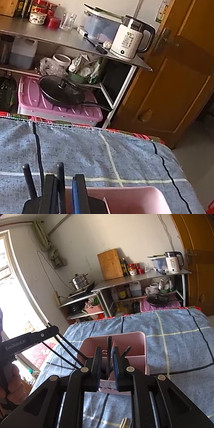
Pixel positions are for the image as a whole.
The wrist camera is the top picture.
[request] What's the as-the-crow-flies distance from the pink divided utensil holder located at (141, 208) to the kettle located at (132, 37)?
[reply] 3.4 ft
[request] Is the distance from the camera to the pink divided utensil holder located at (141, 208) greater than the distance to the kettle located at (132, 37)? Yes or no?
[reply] no
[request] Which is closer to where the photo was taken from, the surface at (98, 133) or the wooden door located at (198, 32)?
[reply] the surface at (98, 133)
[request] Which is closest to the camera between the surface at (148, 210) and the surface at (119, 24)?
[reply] the surface at (148, 210)
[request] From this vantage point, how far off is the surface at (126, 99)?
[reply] 5.1 ft
